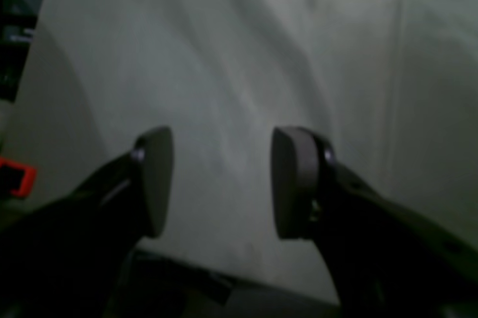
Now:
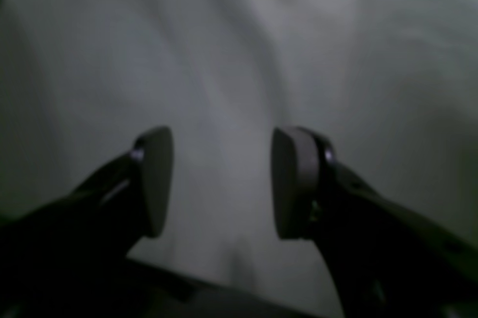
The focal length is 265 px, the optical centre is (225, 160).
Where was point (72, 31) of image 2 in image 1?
[107, 49]
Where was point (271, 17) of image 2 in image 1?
[298, 23]
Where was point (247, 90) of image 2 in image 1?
[277, 96]
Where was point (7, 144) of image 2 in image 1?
[54, 158]
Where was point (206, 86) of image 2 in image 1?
[237, 94]
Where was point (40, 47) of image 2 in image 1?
[79, 66]
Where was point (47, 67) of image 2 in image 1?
[86, 85]
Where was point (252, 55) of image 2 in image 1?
[280, 61]
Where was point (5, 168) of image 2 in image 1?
[54, 181]
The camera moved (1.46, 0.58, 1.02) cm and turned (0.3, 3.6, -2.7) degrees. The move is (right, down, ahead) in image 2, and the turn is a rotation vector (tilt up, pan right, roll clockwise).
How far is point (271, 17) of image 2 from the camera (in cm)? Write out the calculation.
Match in image 1: (298, 23)
Lens distortion: small
Corrected for the turn = (298, 23) rotated by (-0.3, -3.6, 2.7) degrees = (286, 30)
Disparity in x = 286 - 271 = 15 px
Pixels from centre = 286 - 225 = 61 px
Depth = (focal length * move right - pixels from centre * move ahead) / disparity = (265 * 1.46 - 61 * 1.02) / 15 = (386.9 - 62.22) / 15 = 324.68 / 15 = 21.6 cm
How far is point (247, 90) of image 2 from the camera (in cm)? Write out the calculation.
Match in image 1: (277, 96)
Lens distortion: small
Corrected for the turn = (277, 96) rotated by (-0.3, -3.6, 2.7) degrees = (263, 100)
Disparity in x = 263 - 247 = 16 px
Pixels from centre = 263 - 225 = 38 px
Depth = (focal length * move right - pixels from centre * move ahead) / disparity = (265 * 1.46 - 38 * 1.02) / 16 = (386.9 - 38.76) / 16 = 348.14 / 16 = 21.8 cm
